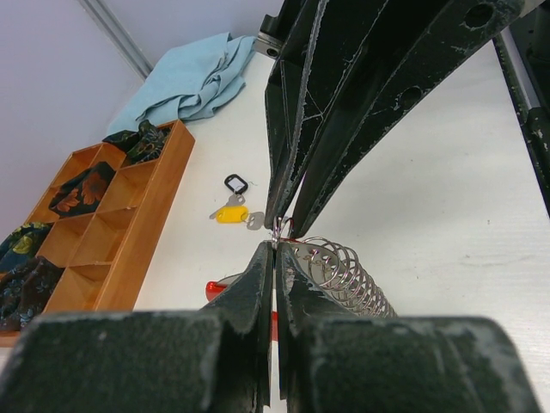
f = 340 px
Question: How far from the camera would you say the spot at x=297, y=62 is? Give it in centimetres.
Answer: 15.5

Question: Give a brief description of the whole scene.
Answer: A black gripper reaches over a white surface, with its tips at a coiled wire object that has red parts. Behind it are keys with a yellow and a black tag, and a folded light blue cloth. On the left is an orange-brown compartment tray holding dark patterned fabric.

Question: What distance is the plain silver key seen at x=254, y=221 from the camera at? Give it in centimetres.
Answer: 40.6

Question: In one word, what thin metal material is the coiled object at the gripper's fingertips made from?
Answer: Wire

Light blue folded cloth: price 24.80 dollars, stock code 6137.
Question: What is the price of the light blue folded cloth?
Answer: 24.80 dollars

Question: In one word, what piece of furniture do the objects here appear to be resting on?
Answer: Table

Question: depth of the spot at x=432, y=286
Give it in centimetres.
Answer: 28.3

